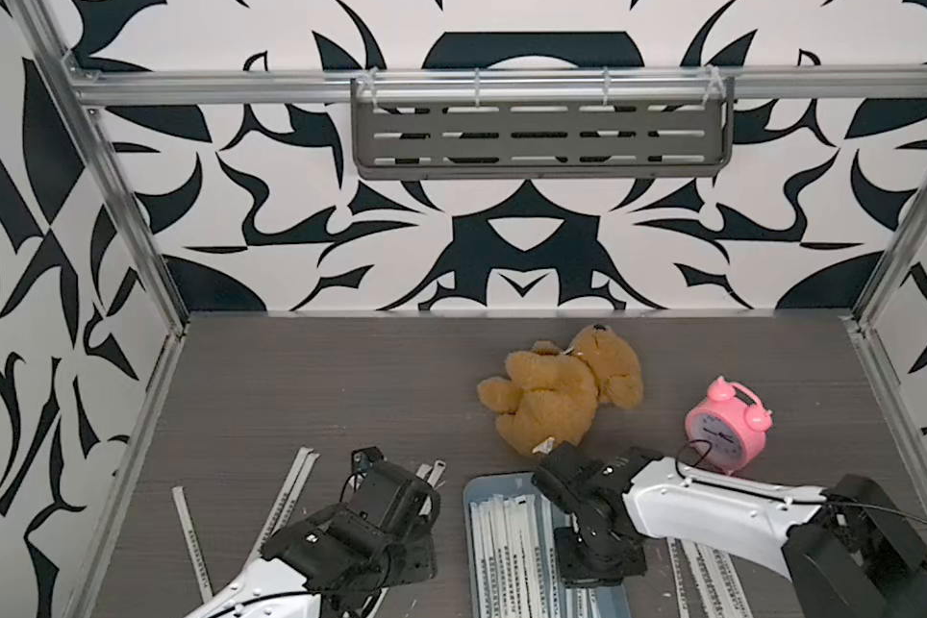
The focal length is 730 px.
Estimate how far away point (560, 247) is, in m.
1.176
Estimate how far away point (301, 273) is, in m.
1.208
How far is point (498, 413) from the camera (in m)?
1.065
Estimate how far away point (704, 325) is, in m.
1.243
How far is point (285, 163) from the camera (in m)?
1.048
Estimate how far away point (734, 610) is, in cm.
90.9
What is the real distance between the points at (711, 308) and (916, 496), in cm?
44.0
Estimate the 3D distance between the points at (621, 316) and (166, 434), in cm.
76.2
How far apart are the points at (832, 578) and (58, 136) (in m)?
1.040
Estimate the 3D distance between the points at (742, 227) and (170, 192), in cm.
87.8
